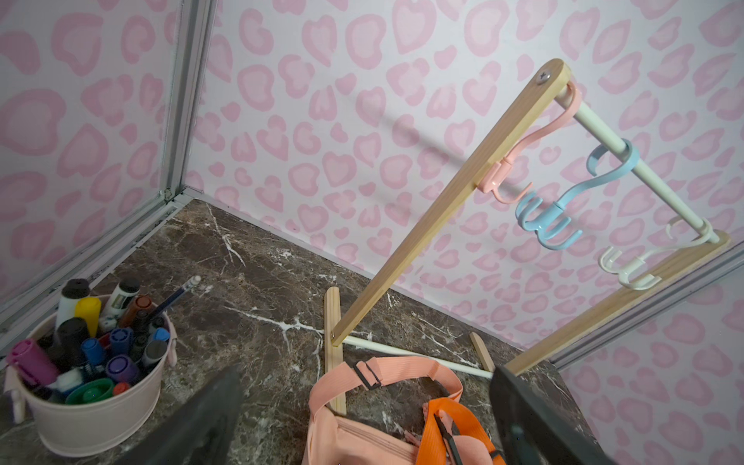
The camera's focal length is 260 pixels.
Advance the TCP 30 centimetres along its approach direction: would it remain short of the peach bag located at x=353, y=439? (yes/no) Answer: No
How far above or below the gripper's pointing line is the peach bag located at x=353, y=439 in the wrist camera image? I need it in centimeters. No need to be exact. Answer: Down by 30 centimetres
Whether the peach bag located at x=353, y=439 is to the gripper's right. (yes/no) Answer: No
